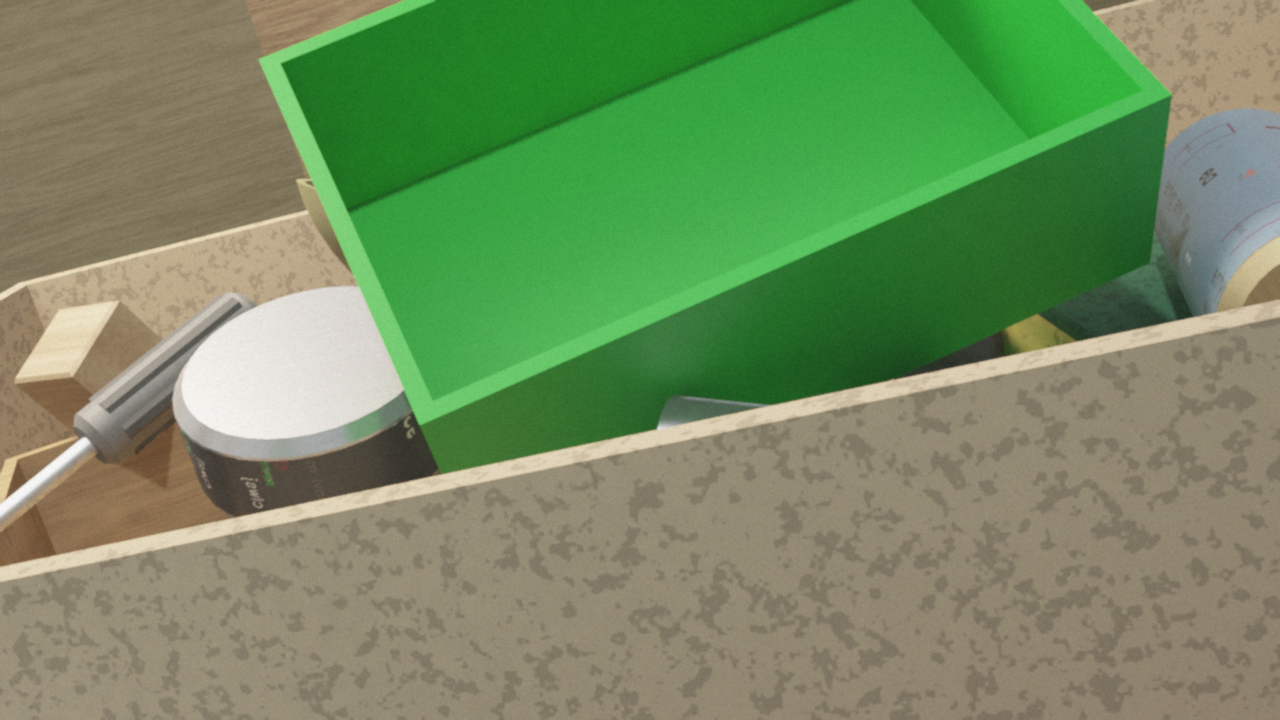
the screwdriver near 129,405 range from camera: 596 mm
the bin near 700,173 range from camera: 509 mm
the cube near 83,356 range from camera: 651 mm
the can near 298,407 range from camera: 500 mm
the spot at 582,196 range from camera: 511 mm
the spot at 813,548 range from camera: 345 mm
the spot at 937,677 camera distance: 350 mm
